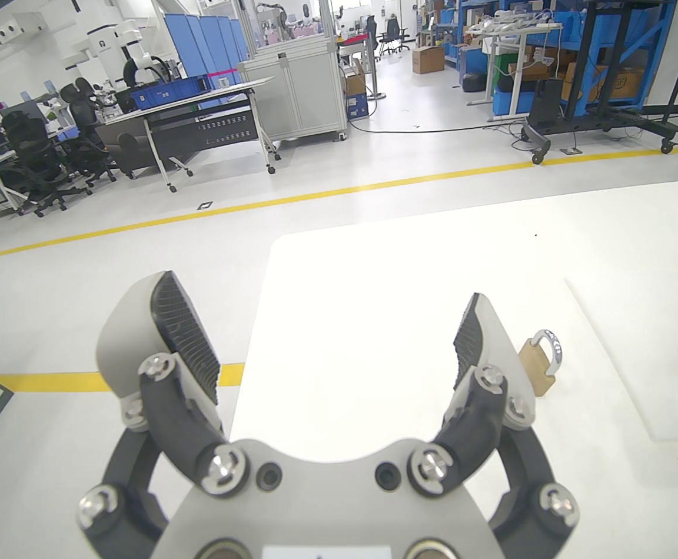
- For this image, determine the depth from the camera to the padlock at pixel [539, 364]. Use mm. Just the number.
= 254
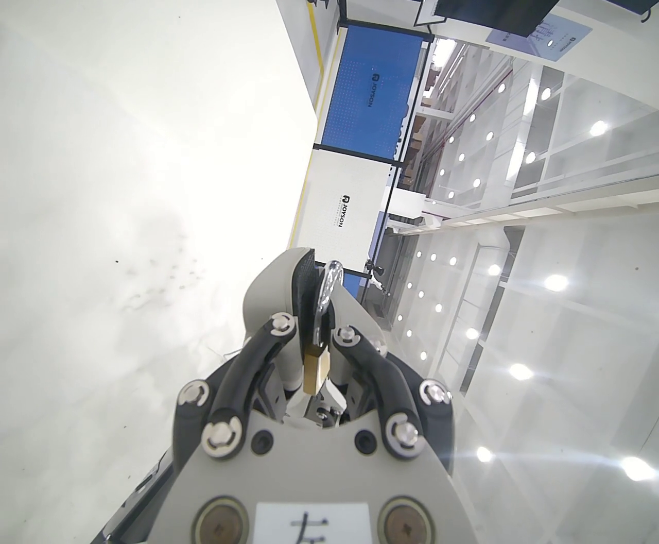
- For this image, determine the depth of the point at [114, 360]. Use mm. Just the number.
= 194
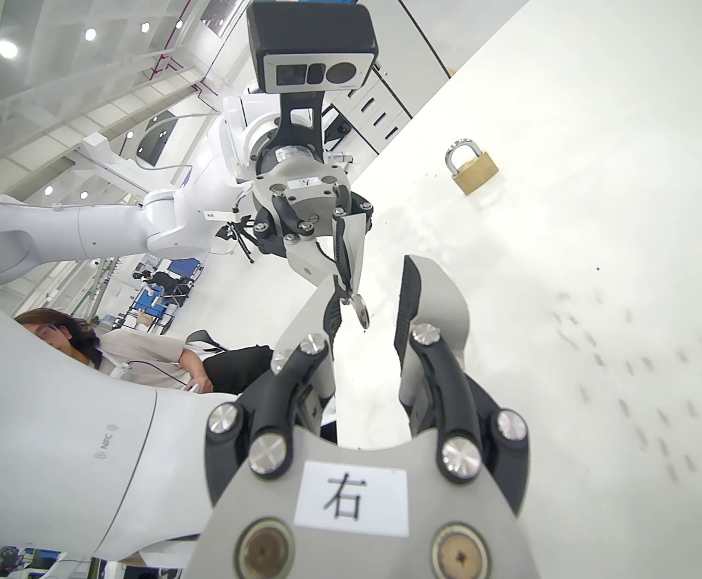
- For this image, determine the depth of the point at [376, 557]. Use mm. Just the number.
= 43
